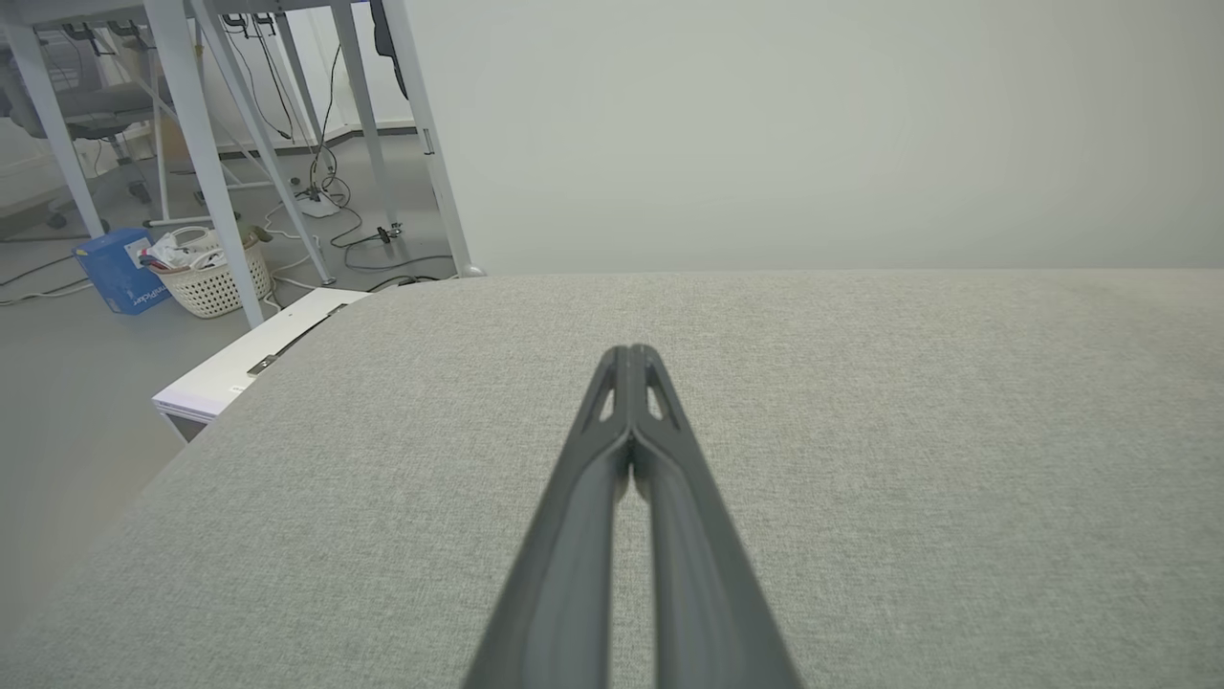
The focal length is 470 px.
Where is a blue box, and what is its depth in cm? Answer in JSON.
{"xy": [129, 285], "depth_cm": 124.5}
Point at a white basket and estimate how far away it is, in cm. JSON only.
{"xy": [202, 288], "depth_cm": 116.6}
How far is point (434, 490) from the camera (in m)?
0.259
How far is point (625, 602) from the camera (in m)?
0.201
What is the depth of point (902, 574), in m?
0.200
